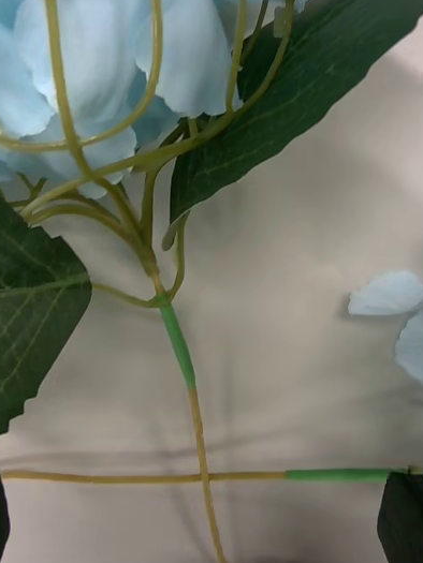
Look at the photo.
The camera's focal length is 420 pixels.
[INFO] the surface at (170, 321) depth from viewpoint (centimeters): 14.9
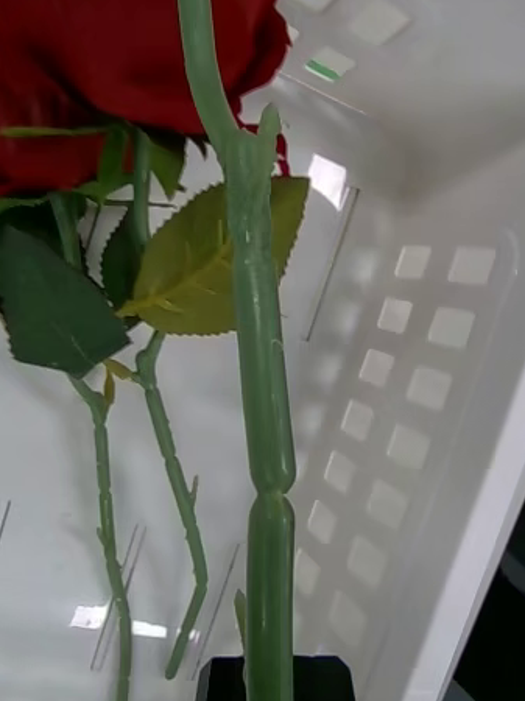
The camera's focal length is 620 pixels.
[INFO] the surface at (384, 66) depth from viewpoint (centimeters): 23.7
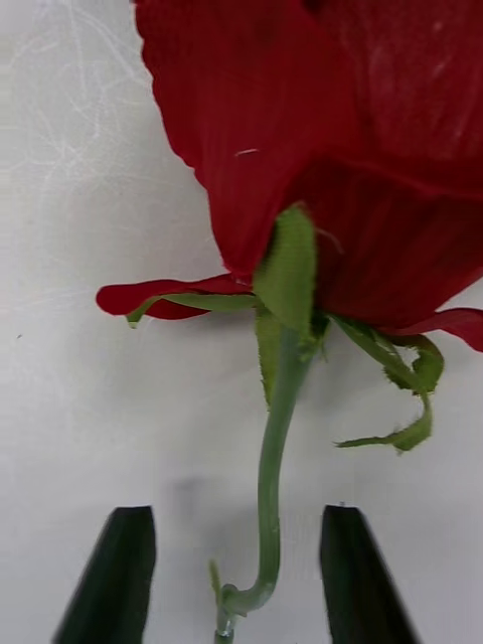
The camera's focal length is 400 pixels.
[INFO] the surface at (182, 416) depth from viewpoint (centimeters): 11.9
